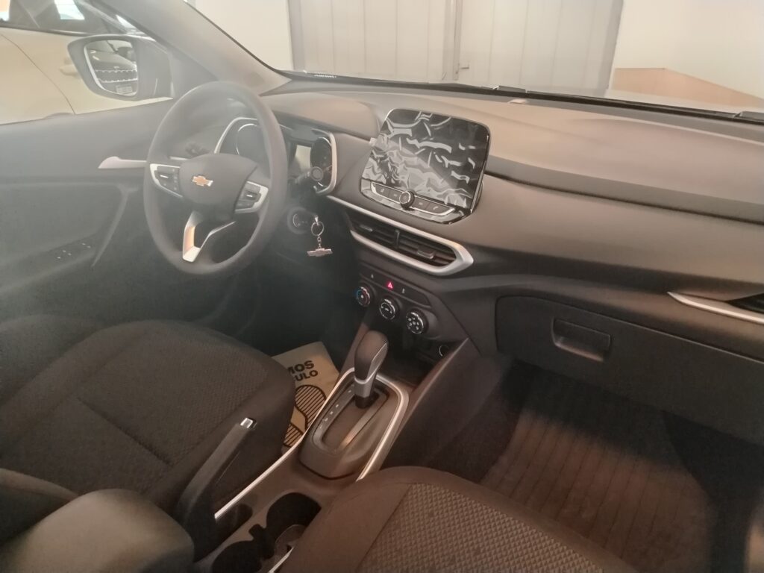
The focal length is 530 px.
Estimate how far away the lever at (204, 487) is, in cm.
76.5
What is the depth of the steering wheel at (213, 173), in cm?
103.0
